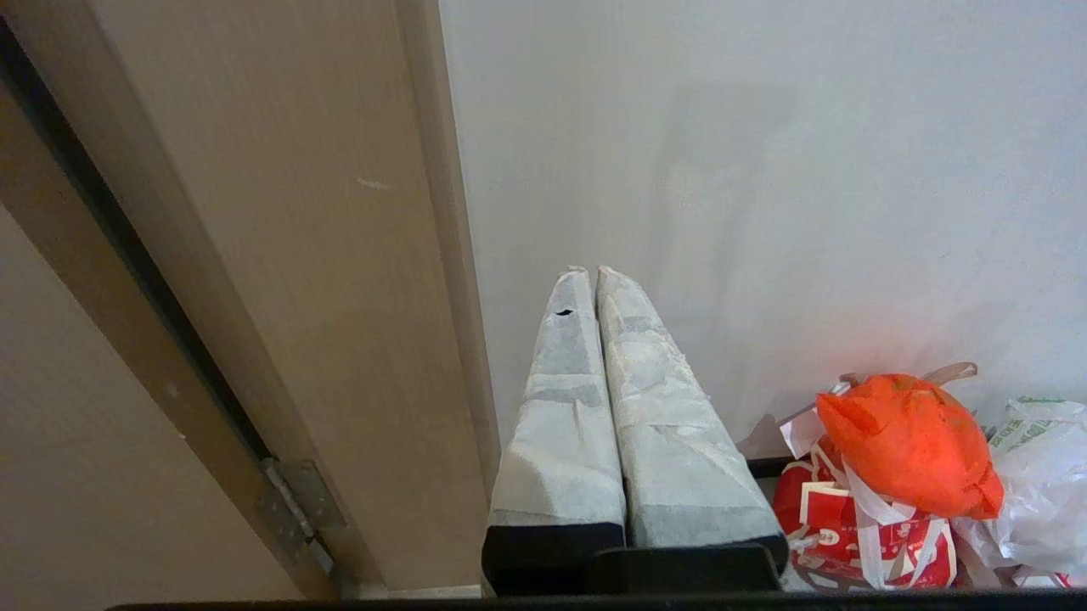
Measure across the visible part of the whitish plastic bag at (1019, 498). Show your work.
Actual span ≈ 23.3 cm
Endpoints: (1019, 401), (1019, 563)
Apparent span = 563 - 401 = 162 px
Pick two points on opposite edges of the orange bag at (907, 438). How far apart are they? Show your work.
Actual span ≈ 19.0 cm
Endpoints: (893, 374), (923, 510)
Apparent span = sqrt((923 - 893)^2 + (510 - 374)^2) = 139 px
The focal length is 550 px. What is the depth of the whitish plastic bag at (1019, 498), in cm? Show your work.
Distance = focal length * actual span / apparent span = 550 * 23.3 / 162 = 79.1 cm
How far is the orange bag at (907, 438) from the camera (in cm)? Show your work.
Distance = focal length * actual span / apparent span = 550 * 19.0 / 139 = 75.2 cm
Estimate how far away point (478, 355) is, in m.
0.559
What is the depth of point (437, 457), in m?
0.626
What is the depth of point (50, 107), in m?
0.376
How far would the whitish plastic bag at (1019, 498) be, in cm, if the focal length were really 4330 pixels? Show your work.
Distance = focal length * actual span / apparent span = 4330 * 23.3 / 162 = 622.8 cm
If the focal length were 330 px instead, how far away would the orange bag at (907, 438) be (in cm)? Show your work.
Distance = focal length * actual span / apparent span = 330 * 19.0 / 139 = 45.1 cm
